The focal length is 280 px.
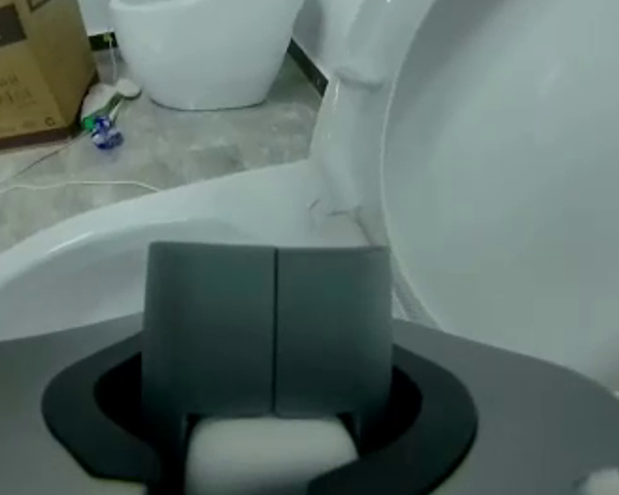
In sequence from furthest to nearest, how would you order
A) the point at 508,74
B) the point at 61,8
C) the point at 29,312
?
the point at 61,8
the point at 29,312
the point at 508,74

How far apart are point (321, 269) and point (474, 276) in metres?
0.152

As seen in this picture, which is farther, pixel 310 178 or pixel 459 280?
pixel 310 178

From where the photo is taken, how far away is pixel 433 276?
0.185 m

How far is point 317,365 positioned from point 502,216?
0.166 metres

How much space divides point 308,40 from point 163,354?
50.27 inches

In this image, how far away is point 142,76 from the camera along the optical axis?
2.455 feet

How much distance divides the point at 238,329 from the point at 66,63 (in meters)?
1.163

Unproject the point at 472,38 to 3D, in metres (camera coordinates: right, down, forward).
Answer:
(0.110, -0.123, 0.139)

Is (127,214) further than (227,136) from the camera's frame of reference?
No

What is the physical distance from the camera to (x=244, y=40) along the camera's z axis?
677mm

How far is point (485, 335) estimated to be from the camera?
0.164 metres

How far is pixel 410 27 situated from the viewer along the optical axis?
14.0 cm

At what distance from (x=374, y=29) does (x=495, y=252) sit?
0.176 metres

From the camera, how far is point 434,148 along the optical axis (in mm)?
185

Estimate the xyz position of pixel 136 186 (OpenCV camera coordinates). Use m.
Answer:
(-0.501, -0.159, 0.721)

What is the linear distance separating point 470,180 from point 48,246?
379 mm

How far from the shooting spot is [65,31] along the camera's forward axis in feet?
1.851

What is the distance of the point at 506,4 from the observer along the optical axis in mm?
117

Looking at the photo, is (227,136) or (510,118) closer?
(510,118)

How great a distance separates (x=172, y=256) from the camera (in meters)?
0.069

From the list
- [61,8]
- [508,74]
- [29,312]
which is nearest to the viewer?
[508,74]

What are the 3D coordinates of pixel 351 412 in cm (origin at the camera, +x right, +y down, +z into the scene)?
(1.2, 4.5, 7.7)
